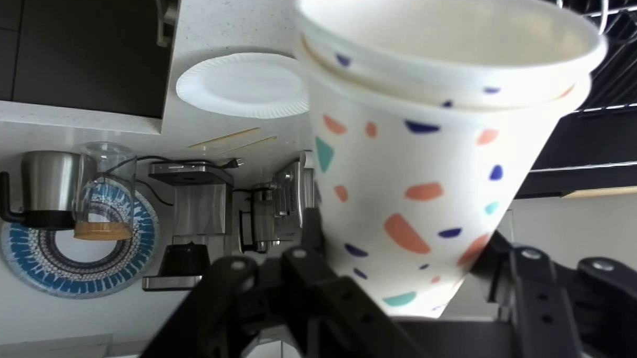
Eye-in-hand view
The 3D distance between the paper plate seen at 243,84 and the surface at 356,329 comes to fifty-six centimetres.
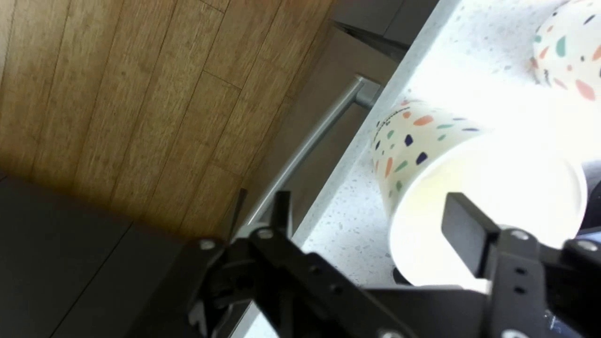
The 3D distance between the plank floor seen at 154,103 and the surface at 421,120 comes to one hundred thirteen centimetres.
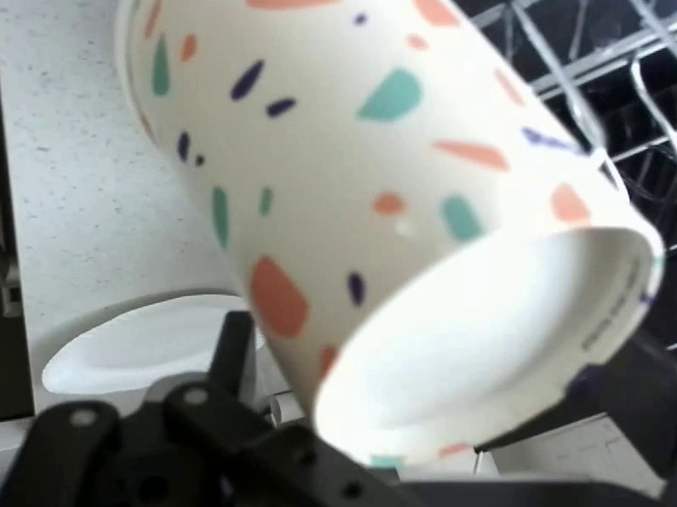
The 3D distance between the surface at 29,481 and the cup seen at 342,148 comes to eight centimetres.
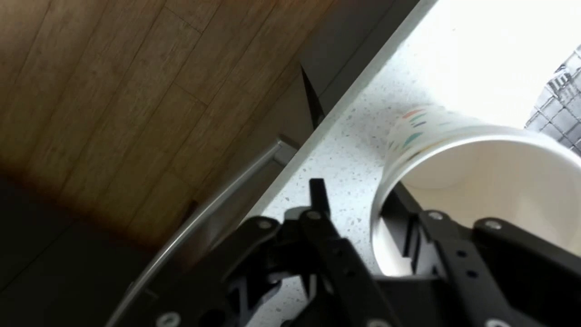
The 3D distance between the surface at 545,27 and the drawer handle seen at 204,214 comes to thirty-three centimetres.
